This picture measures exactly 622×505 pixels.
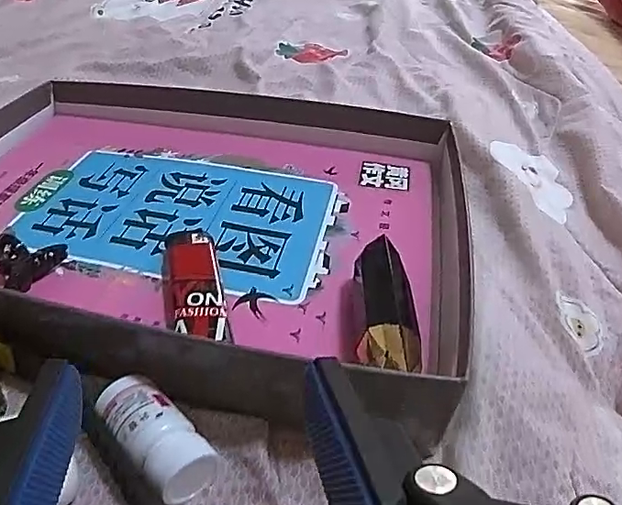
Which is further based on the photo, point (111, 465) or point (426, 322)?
point (426, 322)

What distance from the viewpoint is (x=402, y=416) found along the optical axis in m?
0.192

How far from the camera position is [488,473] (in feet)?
0.612

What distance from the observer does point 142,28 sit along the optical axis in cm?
58.3

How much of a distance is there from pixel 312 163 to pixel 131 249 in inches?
5.50

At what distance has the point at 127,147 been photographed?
1.203 feet

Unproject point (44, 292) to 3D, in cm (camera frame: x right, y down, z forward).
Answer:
(-12.3, 2.0, 24.1)

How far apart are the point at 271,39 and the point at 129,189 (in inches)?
12.57

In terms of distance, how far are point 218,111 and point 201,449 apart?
0.265 metres

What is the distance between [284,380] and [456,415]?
69 mm

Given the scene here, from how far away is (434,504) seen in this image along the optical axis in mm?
76

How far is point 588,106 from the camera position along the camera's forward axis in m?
0.445

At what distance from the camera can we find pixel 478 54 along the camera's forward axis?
0.578 meters

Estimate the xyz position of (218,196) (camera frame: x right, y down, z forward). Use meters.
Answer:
(-0.053, -0.032, 0.319)

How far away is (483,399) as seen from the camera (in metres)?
0.208

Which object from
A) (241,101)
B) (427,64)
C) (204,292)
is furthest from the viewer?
(427,64)

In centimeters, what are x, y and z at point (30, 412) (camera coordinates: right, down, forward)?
(-5.0, 3.1, 9.2)

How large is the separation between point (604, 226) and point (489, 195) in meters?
0.086

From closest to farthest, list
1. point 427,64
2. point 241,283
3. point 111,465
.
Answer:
1. point 111,465
2. point 241,283
3. point 427,64

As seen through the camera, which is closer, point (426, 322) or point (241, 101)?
point (426, 322)

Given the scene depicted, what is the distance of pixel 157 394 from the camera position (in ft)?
0.642

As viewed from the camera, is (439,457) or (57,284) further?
(57,284)

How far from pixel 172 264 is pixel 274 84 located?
0.269 meters
